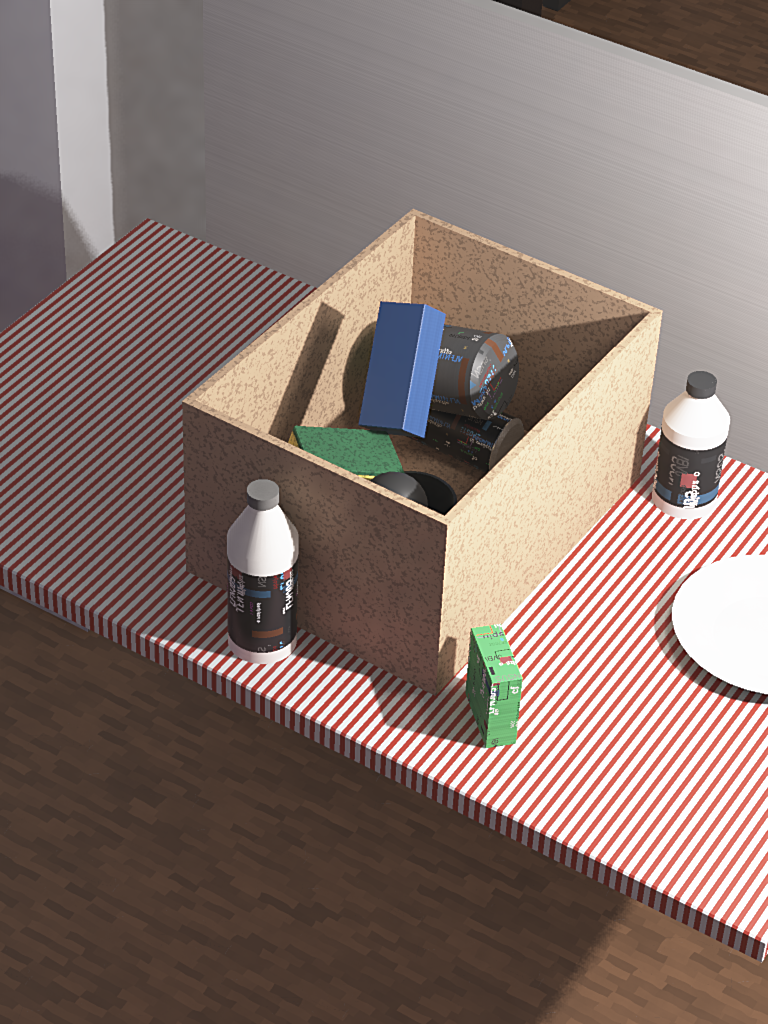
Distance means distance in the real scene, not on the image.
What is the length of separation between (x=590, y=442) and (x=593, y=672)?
0.231 meters

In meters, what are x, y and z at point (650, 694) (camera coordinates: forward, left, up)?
(2.394, -0.257, -0.176)

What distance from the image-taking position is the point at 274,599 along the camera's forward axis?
7.719 feet

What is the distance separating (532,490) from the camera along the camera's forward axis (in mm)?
2383

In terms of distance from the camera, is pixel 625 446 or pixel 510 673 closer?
pixel 510 673

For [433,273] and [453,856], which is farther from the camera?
[453,856]

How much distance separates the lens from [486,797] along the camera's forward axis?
7.503ft

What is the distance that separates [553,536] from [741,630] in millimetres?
208

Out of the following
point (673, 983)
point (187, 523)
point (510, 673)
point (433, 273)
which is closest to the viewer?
point (510, 673)

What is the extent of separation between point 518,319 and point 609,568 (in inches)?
11.16

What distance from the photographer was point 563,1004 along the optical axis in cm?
321.1

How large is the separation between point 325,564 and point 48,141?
992 mm

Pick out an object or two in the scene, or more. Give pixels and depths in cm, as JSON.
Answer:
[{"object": "box", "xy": [402, 368], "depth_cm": 241.9}]

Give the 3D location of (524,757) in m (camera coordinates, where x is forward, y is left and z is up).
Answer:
(2.326, -0.132, -0.230)

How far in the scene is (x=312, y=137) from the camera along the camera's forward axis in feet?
9.615

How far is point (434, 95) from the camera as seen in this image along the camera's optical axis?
2.791 m

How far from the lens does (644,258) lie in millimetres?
2756

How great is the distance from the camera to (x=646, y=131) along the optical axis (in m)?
2.656
